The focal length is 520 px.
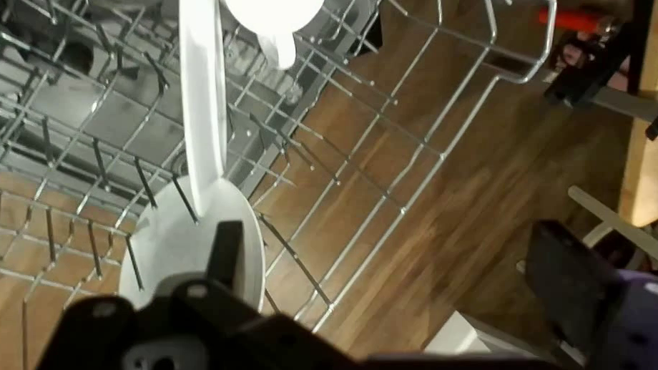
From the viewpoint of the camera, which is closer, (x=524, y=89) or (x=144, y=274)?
(x=144, y=274)

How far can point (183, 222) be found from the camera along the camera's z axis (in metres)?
0.492

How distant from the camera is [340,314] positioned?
5.389 feet

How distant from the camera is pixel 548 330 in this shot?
7.218ft

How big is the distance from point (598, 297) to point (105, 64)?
44.0cm

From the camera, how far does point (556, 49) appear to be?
153.8 cm

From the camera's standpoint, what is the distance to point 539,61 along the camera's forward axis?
1.405 feet

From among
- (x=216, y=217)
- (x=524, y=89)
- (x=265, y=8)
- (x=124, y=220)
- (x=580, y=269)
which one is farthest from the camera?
(x=524, y=89)

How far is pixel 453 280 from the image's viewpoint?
5.927 feet

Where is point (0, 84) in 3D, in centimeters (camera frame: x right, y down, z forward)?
(-28.1, -8.6, 43.1)

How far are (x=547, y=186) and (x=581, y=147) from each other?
0.532 feet

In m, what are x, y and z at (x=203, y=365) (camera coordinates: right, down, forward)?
(-0.028, 0.040, 0.114)

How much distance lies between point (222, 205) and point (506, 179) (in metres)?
1.404

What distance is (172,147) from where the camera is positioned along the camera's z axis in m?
0.521

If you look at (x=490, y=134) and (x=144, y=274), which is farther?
(x=490, y=134)

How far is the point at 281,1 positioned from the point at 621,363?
1.128 feet

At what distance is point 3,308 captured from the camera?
3.816 feet

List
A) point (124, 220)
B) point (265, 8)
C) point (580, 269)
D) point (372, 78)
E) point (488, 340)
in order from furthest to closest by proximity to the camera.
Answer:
point (488, 340) → point (372, 78) → point (124, 220) → point (265, 8) → point (580, 269)

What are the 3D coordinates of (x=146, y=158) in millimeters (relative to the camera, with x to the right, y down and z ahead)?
(-186, -27, 522)

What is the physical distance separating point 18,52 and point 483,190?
4.829 ft

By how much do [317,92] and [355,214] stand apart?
937mm

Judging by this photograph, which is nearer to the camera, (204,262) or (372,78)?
(204,262)

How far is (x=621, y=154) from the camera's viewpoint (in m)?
1.874
